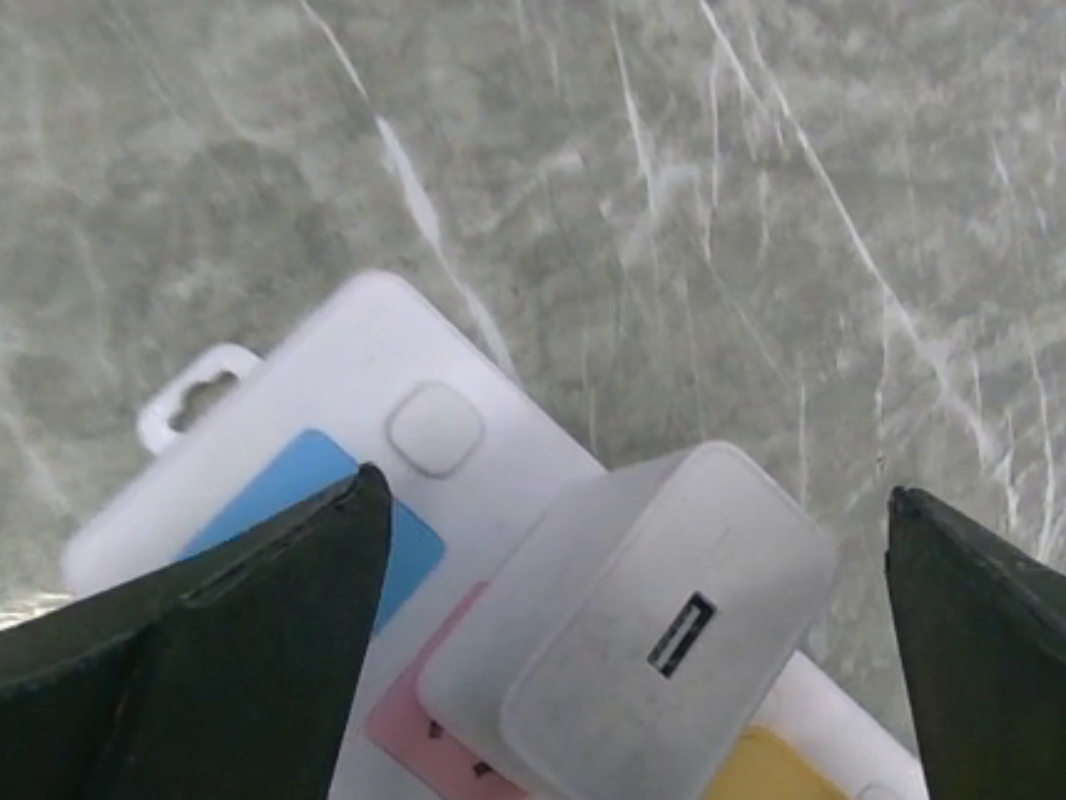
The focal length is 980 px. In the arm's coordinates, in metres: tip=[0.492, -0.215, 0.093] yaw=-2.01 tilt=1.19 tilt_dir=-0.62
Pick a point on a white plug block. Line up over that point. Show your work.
White plug block: at (608, 669)
Spot straight below the gripper: (635, 503)
Gap right in the image ≈ -0.006 m
Gap up in the image ≈ -0.024 m
Image right, in the arm's axes = (cos(yaw), sin(yaw)) = (cos(-2.01), sin(-2.01)) = (-0.425, -0.905)
Image up, in the arm's axes = (-sin(yaw), cos(yaw)) = (0.905, -0.425)
Move = gap right · image right + gap up · image up = -0.006 · (-0.425, -0.905) + (-0.024) · (0.905, -0.425) = (-0.019, 0.016) m
Target = tip + move = (0.492, -0.215) + (-0.019, 0.016) = (0.473, -0.199) m
Distance to move = √((-0.019)² + 0.016²) = 0.025 m
Already lined up (within 0.02 m)? 0.025 ≥ 0.02, so no
